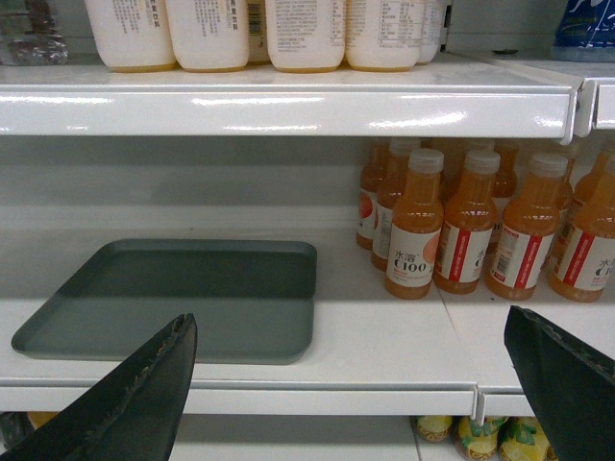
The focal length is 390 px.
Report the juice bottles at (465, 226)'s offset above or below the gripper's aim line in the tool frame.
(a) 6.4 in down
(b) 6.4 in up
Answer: (a) 6.4 in down
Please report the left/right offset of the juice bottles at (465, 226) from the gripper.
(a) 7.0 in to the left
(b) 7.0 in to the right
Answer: (b) 7.0 in to the right
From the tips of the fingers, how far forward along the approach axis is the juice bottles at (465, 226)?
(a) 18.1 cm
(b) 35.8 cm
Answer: (b) 35.8 cm
